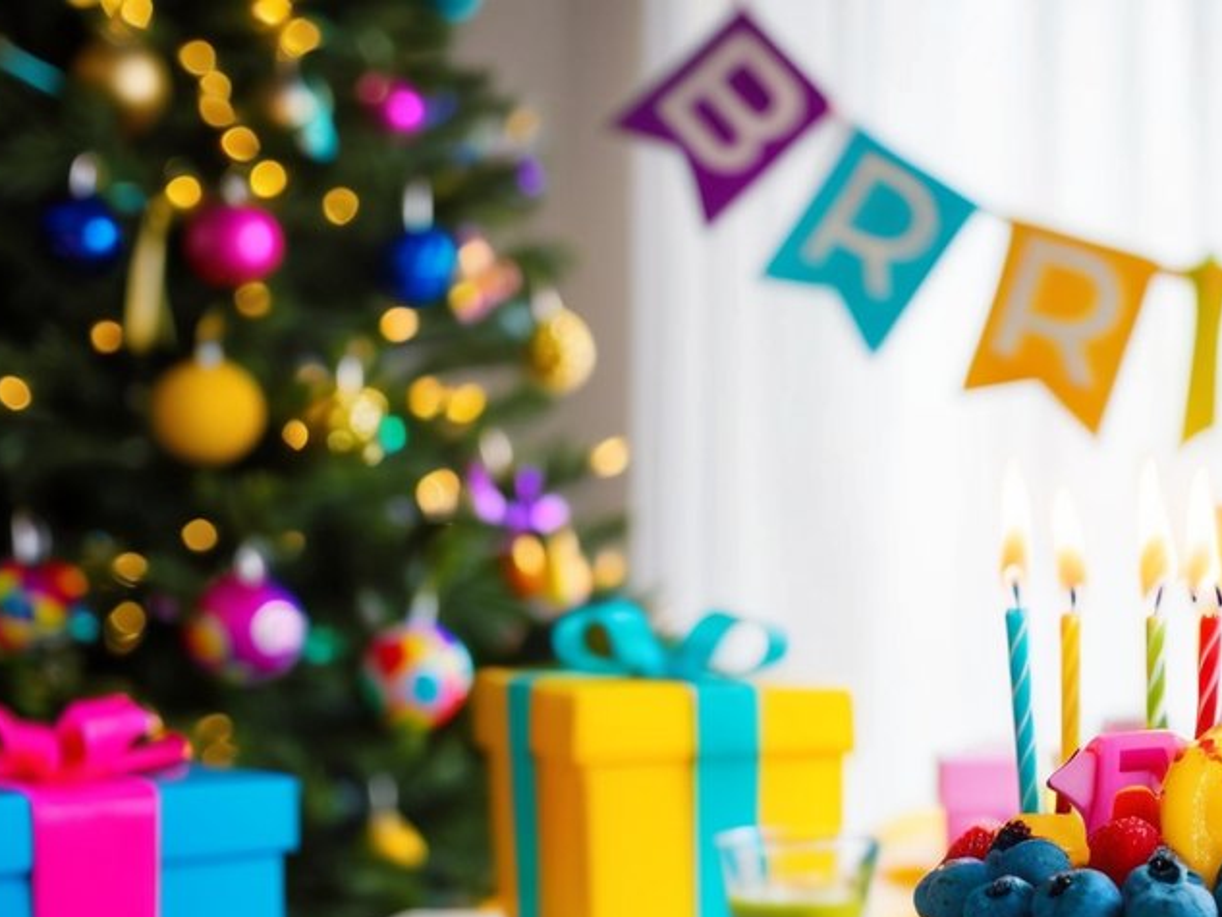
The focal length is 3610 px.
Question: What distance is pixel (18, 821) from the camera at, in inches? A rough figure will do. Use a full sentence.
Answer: In camera coordinates, pixel (18, 821) has a depth of 59 inches.

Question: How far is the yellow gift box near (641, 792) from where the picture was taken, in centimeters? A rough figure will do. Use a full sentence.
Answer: The camera is separated from the yellow gift box near (641, 792) by 165 centimeters.

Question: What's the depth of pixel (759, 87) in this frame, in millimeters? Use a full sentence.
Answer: Pixel (759, 87) has a depth from the camera of 2066 millimeters.

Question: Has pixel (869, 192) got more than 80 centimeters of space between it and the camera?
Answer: yes

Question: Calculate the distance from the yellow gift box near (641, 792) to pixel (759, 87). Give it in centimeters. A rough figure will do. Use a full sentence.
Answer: The yellow gift box near (641, 792) and pixel (759, 87) sit about 58 centimeters from each other.

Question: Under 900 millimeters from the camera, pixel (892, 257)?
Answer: no

